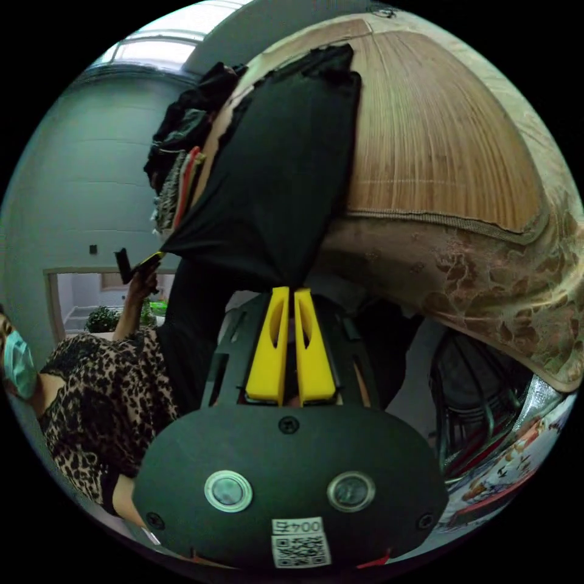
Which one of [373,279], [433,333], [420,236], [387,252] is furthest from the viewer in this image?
[433,333]

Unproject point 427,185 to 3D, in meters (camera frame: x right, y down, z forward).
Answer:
(0.151, -0.123, 0.129)

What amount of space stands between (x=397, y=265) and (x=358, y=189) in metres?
0.117

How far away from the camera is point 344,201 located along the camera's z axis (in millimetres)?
206

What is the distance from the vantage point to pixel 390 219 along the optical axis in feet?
0.551

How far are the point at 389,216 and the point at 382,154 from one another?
99 mm

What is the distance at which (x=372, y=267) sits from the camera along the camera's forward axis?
9.54 inches

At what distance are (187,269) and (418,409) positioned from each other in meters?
1.275

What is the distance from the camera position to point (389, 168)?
158 millimetres

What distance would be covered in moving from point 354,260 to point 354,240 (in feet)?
0.129

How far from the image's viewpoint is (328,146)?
20.0 centimetres

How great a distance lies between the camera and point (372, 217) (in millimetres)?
183

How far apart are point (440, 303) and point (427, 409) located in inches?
33.00

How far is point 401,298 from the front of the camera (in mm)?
254

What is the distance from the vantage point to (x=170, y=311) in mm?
553

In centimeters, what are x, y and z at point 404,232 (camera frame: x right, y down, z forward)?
(12.9, -7.4, 16.4)

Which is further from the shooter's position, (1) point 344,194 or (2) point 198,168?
(2) point 198,168

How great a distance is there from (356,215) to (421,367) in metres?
0.830

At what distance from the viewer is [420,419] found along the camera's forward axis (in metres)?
0.605

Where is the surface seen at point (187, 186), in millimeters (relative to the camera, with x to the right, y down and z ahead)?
(-565, -577, 679)

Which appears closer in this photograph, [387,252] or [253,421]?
[253,421]

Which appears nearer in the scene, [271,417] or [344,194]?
[271,417]

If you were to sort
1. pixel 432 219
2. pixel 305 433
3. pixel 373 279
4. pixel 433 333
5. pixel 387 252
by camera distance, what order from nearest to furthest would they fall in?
pixel 305 433, pixel 432 219, pixel 387 252, pixel 373 279, pixel 433 333
